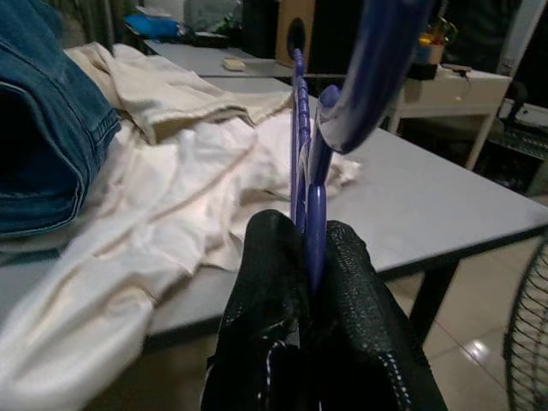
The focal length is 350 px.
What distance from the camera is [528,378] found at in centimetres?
30.8

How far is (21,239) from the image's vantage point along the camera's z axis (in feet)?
0.704

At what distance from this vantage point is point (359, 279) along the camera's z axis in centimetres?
6.6

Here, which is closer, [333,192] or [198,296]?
[198,296]

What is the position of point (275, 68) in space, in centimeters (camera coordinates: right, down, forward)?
(-0.5, -37.2, 94.1)

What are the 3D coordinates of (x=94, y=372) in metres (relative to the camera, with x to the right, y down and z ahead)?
(-0.080, 0.074, 0.150)

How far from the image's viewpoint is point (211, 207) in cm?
26.0

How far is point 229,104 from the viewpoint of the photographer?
13.87 inches

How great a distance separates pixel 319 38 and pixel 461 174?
0.615m

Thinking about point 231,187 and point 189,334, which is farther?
point 231,187

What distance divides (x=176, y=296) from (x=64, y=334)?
63 mm

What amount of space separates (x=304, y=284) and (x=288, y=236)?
0.51 inches

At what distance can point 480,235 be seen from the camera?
0.998ft

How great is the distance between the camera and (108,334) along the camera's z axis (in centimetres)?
16.0

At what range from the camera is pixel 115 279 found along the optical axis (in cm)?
17.1

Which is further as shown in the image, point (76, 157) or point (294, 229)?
point (76, 157)

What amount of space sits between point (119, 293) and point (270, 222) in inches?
5.08
